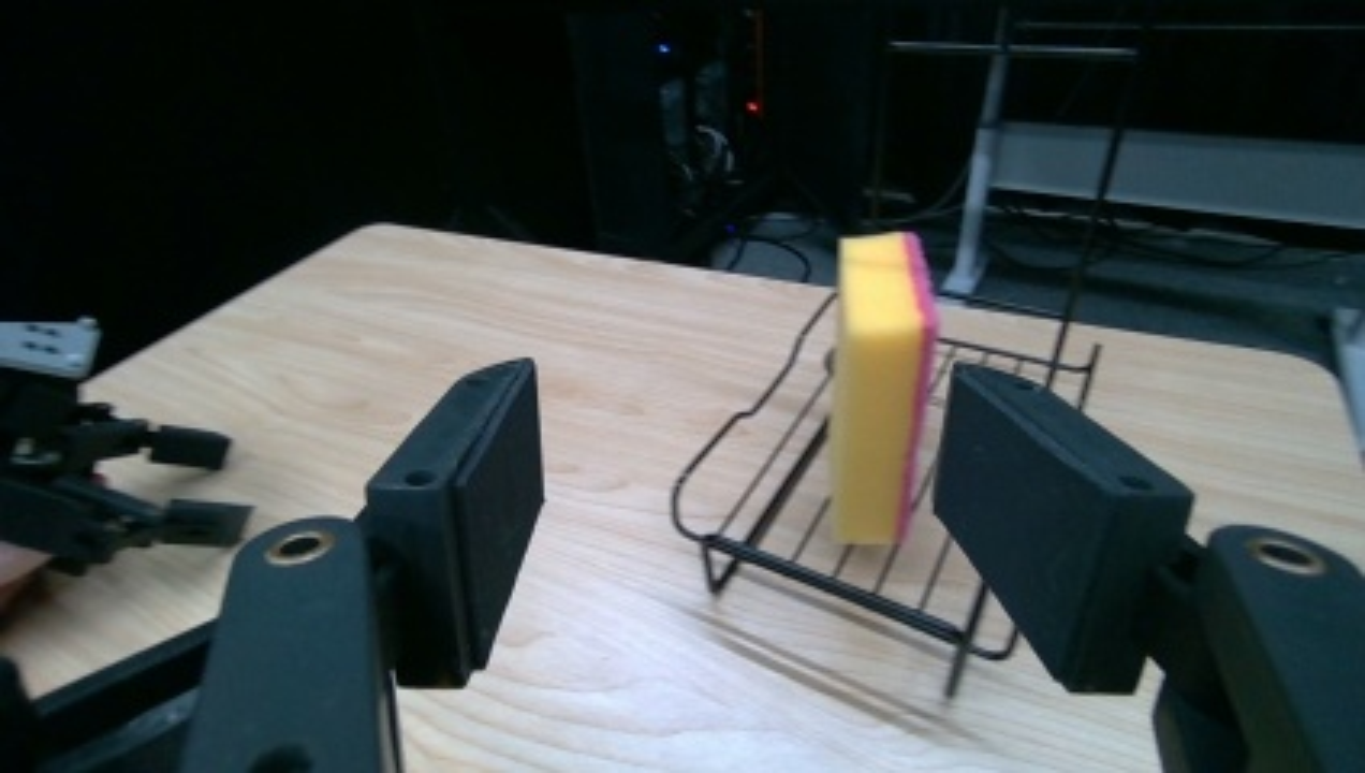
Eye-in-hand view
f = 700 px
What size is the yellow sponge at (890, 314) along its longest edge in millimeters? about 127 mm
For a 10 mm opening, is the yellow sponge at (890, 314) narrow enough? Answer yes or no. no
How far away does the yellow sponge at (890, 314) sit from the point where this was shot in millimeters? about 236 mm
